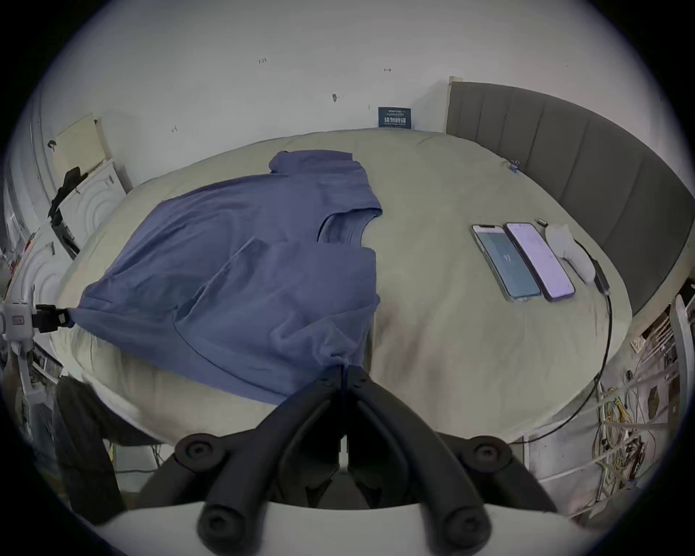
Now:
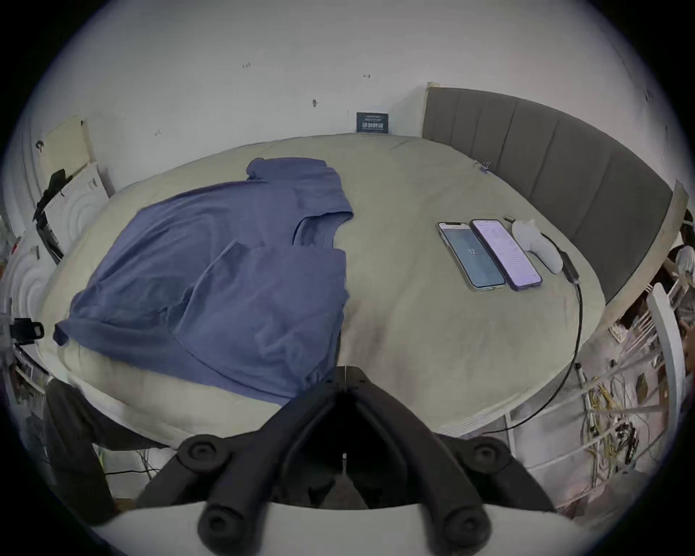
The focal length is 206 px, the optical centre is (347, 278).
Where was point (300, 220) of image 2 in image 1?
[326, 217]
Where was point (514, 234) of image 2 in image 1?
[548, 240]
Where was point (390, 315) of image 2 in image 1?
[424, 326]
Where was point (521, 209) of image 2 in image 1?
[554, 213]
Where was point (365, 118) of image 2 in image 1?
[387, 112]
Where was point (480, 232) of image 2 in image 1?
[514, 236]
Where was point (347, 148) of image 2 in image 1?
[372, 143]
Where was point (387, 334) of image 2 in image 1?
[421, 347]
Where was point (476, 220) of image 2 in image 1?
[509, 224]
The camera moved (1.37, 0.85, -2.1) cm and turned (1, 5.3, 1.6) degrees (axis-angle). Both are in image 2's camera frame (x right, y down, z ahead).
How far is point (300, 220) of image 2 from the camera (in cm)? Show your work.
Same point in image 1: (326, 217)
Lens distortion: small
Corrected for the turn = (326, 217) rotated by (-1, -5.3, -1.6) degrees = (305, 221)
Parallax in x = 305 − 300 = 5 px, too small to triangulate
Depth by eye ≈ 32.0 cm
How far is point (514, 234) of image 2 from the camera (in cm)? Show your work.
Same point in image 1: (548, 240)
Lens distortion: too large to triangulate
Depth by eye ≈ 30.0 cm
